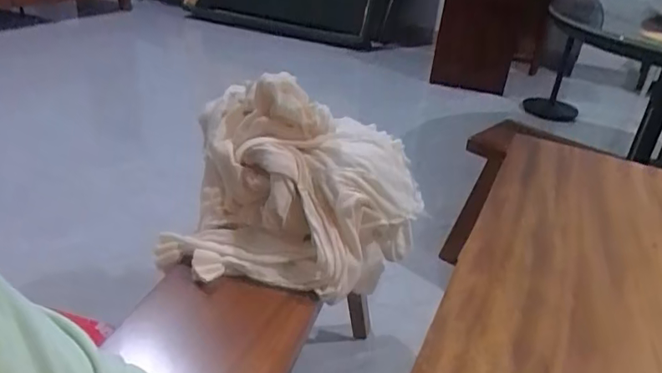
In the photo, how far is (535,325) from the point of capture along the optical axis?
493mm

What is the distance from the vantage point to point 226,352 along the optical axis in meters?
0.82

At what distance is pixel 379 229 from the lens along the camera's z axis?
1.01 m

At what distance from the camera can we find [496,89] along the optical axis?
2789mm

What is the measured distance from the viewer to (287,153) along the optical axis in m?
0.96

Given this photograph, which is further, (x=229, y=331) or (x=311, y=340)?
(x=311, y=340)

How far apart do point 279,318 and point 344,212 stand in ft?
0.73

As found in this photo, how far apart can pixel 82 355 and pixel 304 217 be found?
26.67 inches

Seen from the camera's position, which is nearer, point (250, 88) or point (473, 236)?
point (473, 236)

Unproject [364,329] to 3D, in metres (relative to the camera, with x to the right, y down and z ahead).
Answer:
(0.086, 0.361, 1.322)

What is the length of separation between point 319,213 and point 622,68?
2203 mm

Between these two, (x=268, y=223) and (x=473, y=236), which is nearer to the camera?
(x=473, y=236)

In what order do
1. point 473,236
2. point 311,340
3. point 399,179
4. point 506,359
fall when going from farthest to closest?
1. point 311,340
2. point 399,179
3. point 473,236
4. point 506,359

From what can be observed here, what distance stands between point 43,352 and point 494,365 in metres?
0.35

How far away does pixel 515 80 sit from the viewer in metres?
2.59

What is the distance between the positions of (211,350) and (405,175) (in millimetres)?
531

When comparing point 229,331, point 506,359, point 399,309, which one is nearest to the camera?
point 506,359

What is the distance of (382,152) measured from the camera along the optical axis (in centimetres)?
108.8

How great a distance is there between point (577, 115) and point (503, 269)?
7.992 feet

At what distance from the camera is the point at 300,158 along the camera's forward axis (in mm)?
989

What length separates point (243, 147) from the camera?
101.7cm

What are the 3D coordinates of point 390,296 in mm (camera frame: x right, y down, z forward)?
(185, 341, 1618)

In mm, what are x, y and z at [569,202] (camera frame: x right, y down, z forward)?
(321, 22, 703)
